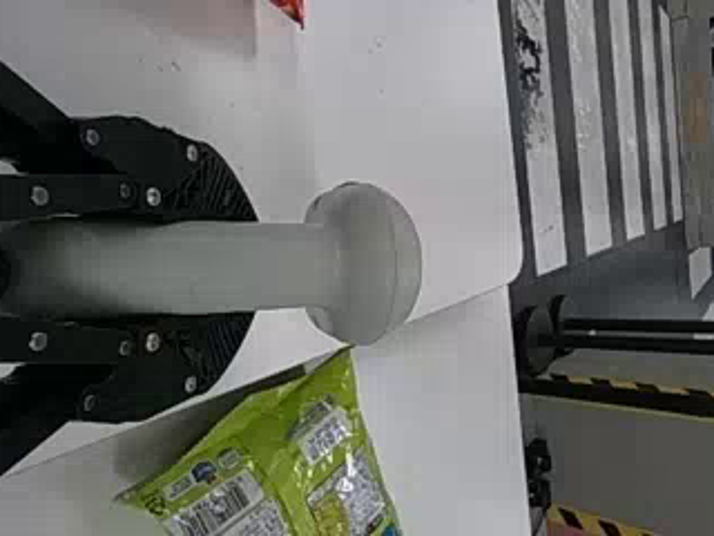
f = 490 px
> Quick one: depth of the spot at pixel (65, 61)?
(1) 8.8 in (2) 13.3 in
(1)
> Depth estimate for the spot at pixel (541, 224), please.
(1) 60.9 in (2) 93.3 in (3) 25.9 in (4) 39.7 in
(2)
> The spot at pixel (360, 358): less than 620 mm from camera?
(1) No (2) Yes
(2)
